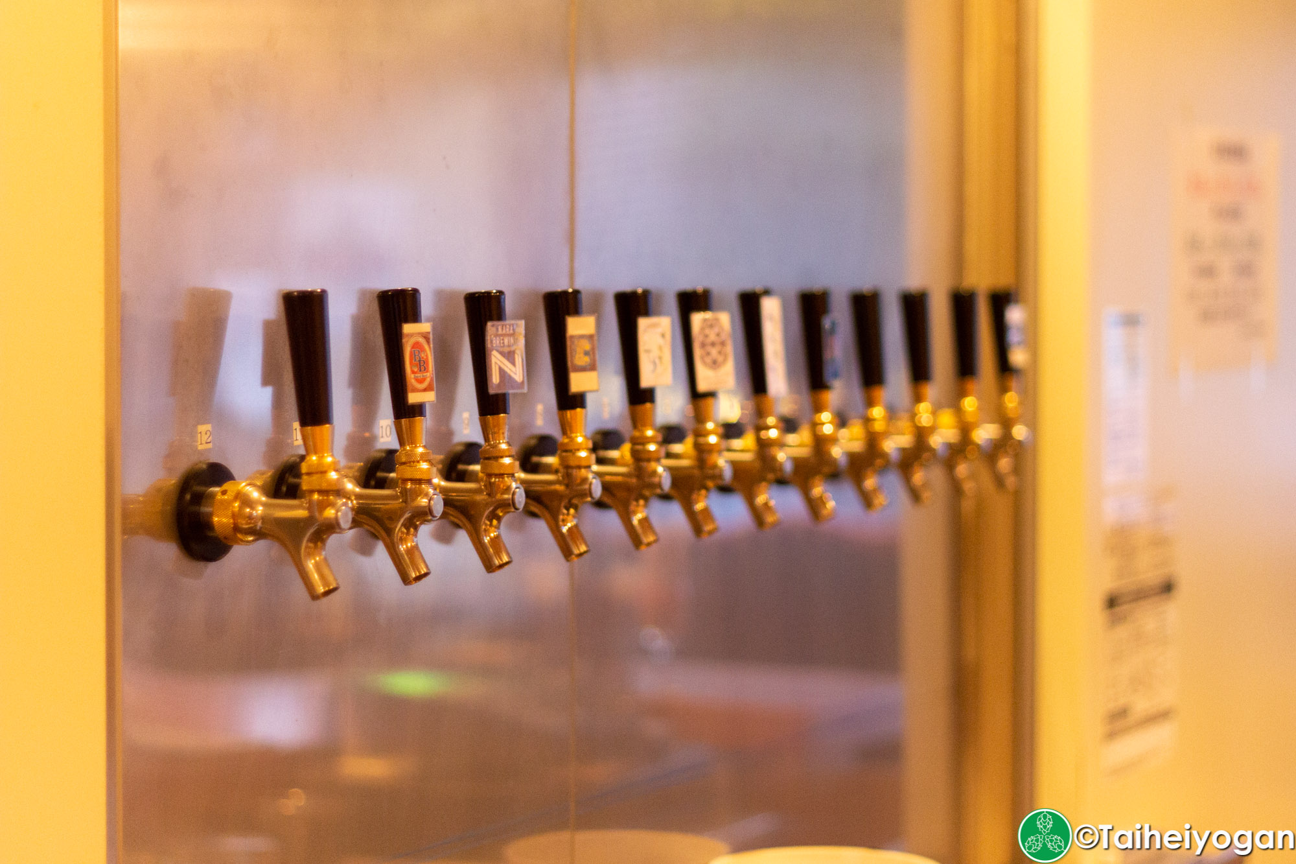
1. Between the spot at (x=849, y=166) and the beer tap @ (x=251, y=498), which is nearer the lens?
The beer tap @ (x=251, y=498).
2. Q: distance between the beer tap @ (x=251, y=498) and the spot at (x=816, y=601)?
0.64 m.
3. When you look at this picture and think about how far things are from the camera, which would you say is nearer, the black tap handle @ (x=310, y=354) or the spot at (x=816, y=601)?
The black tap handle @ (x=310, y=354).
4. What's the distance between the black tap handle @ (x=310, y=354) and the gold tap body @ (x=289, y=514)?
0.09 m.
